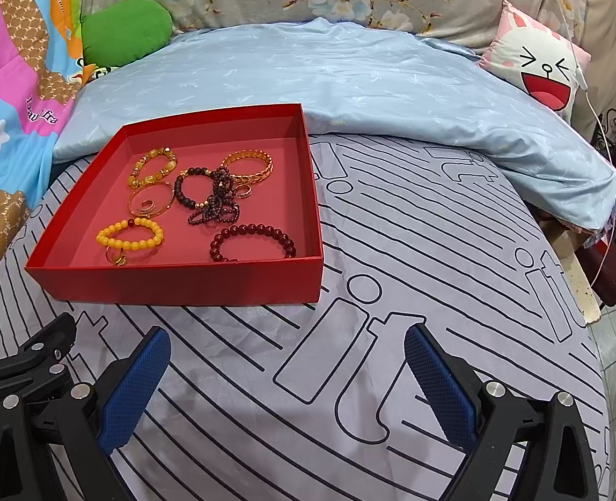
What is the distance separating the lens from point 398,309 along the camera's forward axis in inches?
7.78

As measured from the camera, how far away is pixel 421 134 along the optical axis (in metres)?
0.342

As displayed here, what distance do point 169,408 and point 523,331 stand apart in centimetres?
26.4

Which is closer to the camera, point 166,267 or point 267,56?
point 166,267

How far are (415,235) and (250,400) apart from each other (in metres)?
0.188

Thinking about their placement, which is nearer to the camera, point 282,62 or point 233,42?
point 282,62

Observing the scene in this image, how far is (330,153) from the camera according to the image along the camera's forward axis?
323mm

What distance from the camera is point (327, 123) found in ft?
1.089

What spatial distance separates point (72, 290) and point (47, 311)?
0.177 feet

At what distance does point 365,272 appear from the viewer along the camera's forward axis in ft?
0.715

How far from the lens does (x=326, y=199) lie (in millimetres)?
269

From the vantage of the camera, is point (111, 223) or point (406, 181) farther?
point (406, 181)

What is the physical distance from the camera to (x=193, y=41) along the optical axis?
700 millimetres

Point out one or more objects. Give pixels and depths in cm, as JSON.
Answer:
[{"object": "blue quilt", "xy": [333, 79], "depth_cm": 41.9}]

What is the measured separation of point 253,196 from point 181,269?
0.131 m

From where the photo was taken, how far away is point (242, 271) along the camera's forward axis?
0.164m

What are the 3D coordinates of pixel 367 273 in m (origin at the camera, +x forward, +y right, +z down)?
(0.217, 0.045, 0.018)

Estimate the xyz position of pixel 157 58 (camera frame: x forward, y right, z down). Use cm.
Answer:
(61.1, -42.0, -55.1)
